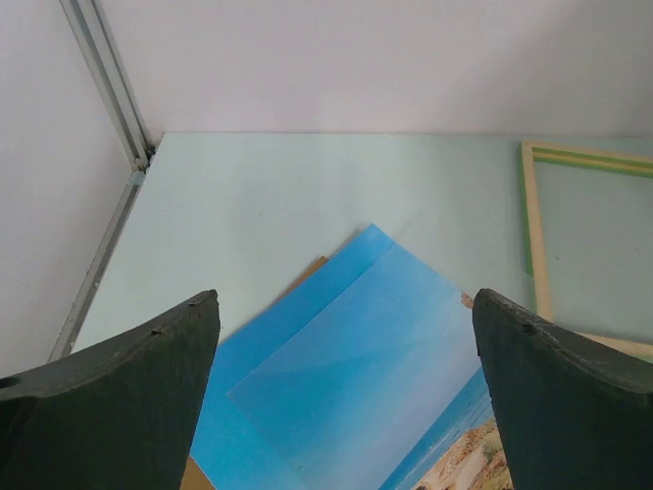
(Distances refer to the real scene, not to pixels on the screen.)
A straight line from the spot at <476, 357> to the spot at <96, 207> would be 491 mm long.
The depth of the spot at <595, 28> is 542 mm.
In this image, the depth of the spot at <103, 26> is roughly 559 mm.
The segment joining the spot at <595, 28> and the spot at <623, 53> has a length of 63 mm.
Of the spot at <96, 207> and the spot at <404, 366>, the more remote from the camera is the spot at <96, 207>.
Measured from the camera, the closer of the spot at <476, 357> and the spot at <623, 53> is the spot at <476, 357>.
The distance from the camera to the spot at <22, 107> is 444 mm.
